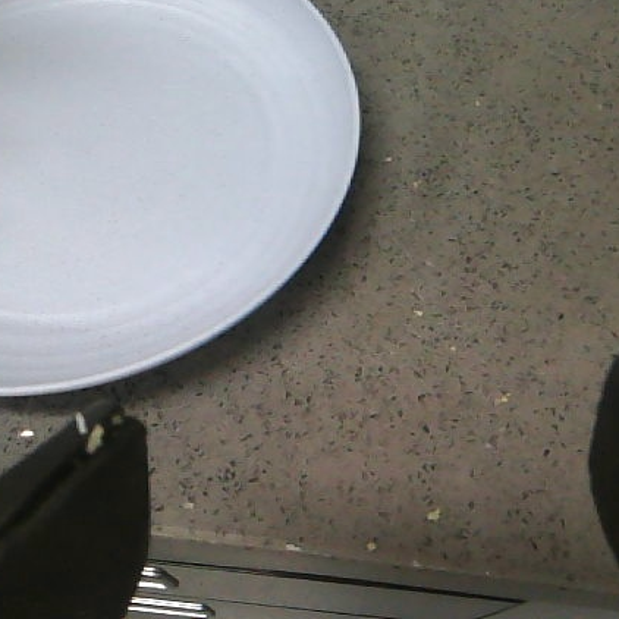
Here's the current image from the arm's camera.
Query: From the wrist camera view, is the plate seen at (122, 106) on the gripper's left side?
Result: Yep
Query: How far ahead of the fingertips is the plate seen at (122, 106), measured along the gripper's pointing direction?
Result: 21.7 centimetres
